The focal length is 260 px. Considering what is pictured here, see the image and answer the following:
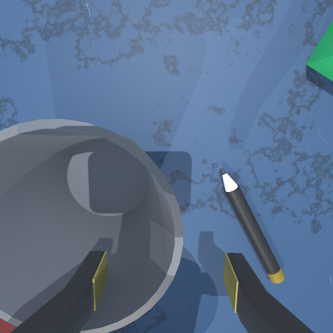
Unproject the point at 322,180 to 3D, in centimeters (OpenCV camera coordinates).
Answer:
(10.5, 0.9, 17.9)

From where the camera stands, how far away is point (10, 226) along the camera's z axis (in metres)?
0.118

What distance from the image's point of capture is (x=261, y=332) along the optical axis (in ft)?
0.280

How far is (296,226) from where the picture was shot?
0.186m

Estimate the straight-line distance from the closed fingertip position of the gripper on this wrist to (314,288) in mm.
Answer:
141

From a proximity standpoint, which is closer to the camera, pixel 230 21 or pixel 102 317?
pixel 102 317

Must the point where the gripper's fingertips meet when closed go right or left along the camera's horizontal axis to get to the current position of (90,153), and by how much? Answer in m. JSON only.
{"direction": "left", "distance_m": 0.048}

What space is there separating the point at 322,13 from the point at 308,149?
0.081 m

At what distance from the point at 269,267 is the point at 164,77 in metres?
0.144

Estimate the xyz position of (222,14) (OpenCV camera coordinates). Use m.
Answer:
(0.033, -0.089, 0.155)

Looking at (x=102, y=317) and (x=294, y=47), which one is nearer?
(x=102, y=317)

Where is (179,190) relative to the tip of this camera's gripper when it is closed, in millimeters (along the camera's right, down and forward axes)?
(9, -30, 55)

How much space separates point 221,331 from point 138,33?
218mm

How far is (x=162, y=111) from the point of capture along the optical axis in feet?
0.544

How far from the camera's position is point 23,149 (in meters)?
0.105

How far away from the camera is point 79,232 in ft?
0.504

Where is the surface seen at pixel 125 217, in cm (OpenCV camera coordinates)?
(-2.7, 3.3, 17.1)

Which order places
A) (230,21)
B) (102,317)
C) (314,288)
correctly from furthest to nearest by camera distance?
(314,288) → (230,21) → (102,317)

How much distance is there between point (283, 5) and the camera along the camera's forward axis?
15.5cm

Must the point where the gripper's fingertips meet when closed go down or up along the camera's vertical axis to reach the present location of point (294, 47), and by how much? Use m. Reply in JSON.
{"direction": "up", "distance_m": 0.117}

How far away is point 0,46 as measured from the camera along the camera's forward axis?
155mm

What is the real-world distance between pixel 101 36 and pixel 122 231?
0.115 meters

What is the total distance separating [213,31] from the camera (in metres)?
0.157

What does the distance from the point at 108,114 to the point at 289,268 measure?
0.549 ft

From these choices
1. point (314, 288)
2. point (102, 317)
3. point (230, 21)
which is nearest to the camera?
point (102, 317)

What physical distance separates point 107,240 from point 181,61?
0.376 ft
